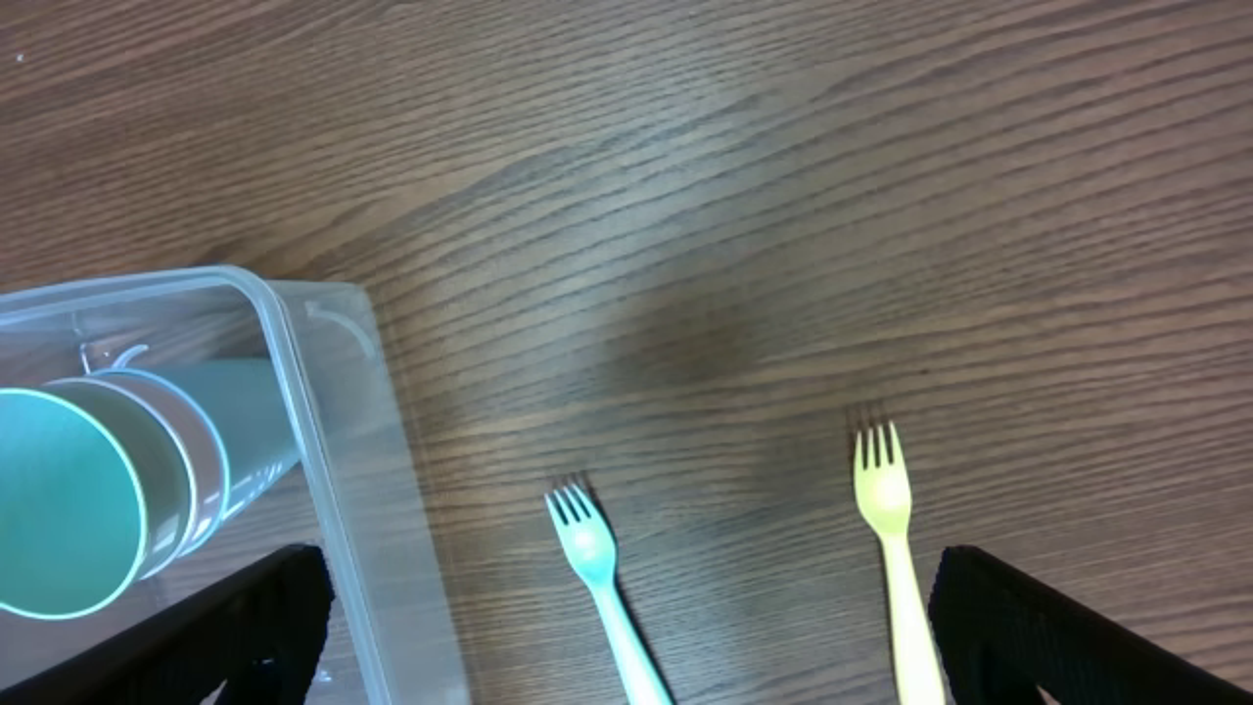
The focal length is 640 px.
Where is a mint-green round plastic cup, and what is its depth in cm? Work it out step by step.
Position in the image: (71, 496)
Edge pixels: (74, 406), (74, 615)
Span in the image = 615 − 406 = 209 px
Physical span ≈ 7.0 cm
Distance = focal length × physical span ÷ span in the image = 640 × 7.0 ÷ 209 = 21.4 cm
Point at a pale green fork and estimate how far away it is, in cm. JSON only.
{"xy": [881, 478], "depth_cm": 30.2}
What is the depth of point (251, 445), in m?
0.26
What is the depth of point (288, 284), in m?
0.28
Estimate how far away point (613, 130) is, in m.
0.29
